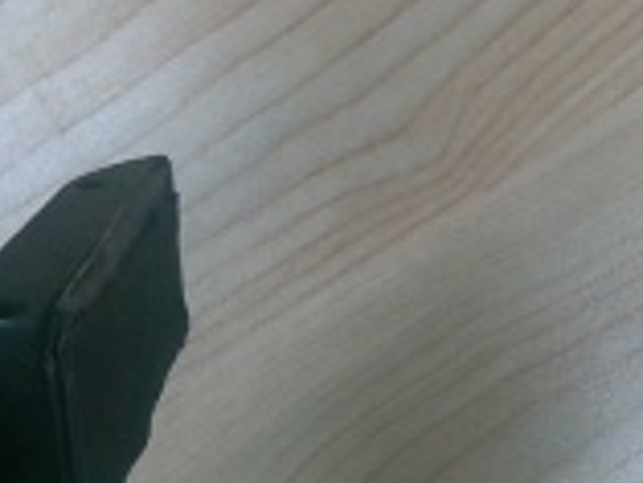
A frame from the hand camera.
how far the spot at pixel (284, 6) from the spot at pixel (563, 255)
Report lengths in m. 0.07 metres.
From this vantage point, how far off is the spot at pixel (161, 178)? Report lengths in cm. 11 centimetres.
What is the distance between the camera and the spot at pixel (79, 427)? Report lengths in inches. 3 inches.
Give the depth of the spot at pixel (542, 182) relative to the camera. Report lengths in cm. 17 centimetres.
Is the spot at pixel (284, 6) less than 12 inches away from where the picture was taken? Yes.
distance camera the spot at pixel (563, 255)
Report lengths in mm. 163 millimetres.
